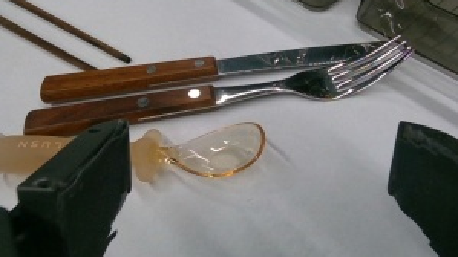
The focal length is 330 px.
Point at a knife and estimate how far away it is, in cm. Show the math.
Position in the image: (112, 81)
Opposite edges: (40, 91), (369, 49)
Size in pixels = √((369 - 40)² + (91 - 49)²) = 332 px
Physical size ≈ 18.6 cm
Distance = focal length · physical size / size in pixels = 330 · 18.6 / 332 = 18.5 cm
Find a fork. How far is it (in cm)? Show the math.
Position in the image: (331, 83)
Opposite edges: (39, 134), (404, 60)
Size in pixels = √((404 - 39)² + (134 - 60)²) = 372 px
Physical size ≈ 18.8 cm
Distance = focal length · physical size / size in pixels = 330 · 18.8 / 372 = 16.7 cm
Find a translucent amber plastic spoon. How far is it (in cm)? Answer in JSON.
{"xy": [225, 150], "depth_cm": 15.7}
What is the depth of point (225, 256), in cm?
12.8
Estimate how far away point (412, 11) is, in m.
0.179
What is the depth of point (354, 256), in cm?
12.5
